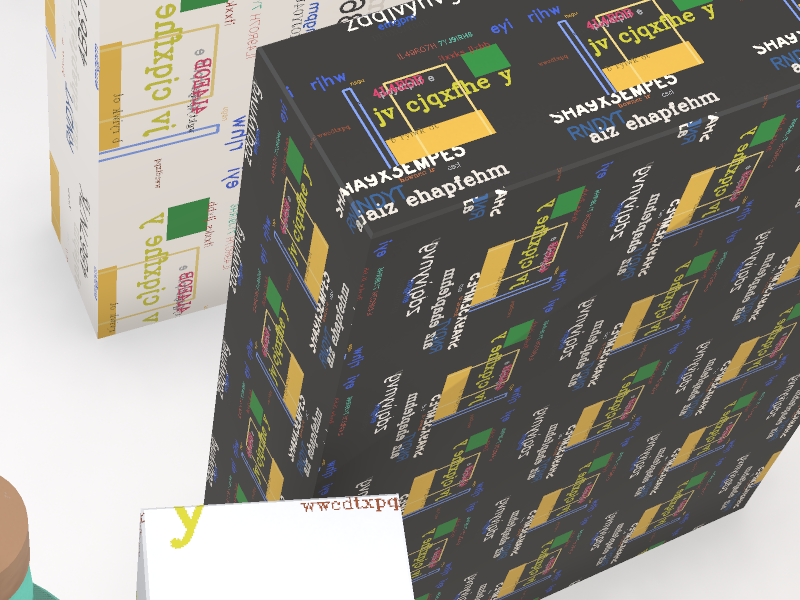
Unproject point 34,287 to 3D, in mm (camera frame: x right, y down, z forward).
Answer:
(-144, -5, 709)

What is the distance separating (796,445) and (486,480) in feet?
0.750

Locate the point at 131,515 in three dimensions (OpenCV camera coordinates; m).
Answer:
(-0.099, 0.079, 0.661)

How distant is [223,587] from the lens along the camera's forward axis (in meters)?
0.427

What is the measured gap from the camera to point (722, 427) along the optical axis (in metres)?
0.603

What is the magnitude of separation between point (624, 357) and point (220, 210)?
20.6 centimetres

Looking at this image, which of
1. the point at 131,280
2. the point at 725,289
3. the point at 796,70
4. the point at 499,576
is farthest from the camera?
the point at 131,280

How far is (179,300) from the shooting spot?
700 millimetres

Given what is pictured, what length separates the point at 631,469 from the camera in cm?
59.2

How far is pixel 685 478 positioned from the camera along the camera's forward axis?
0.630 m

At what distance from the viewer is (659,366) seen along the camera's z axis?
52.6 cm

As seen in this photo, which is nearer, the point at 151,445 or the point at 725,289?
the point at 725,289

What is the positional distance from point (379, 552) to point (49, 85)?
0.282 m

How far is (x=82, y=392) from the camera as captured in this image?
68.6 centimetres

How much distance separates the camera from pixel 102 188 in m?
0.618

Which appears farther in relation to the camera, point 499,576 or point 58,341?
point 58,341

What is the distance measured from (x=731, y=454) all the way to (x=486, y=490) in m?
0.130

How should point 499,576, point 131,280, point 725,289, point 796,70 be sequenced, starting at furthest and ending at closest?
1. point 131,280
2. point 499,576
3. point 725,289
4. point 796,70

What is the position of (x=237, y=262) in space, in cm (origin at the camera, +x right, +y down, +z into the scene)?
(-4.2, -1.0, 47.0)

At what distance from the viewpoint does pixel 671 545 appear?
687 millimetres

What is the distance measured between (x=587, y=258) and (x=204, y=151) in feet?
0.725

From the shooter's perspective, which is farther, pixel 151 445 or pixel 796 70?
pixel 151 445

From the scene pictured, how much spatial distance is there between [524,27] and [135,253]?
0.278 m
